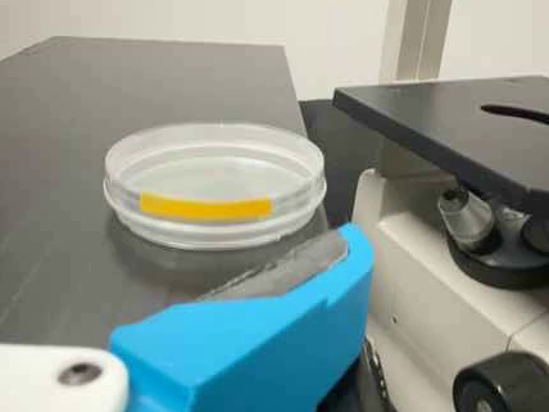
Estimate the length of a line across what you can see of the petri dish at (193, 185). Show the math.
True size ≈ 9.1 cm
Edges: (104, 186), (325, 186)
Apparent size = 325 − 104 = 221 px
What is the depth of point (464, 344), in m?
0.31
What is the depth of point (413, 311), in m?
0.35
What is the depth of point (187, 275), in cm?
19.5
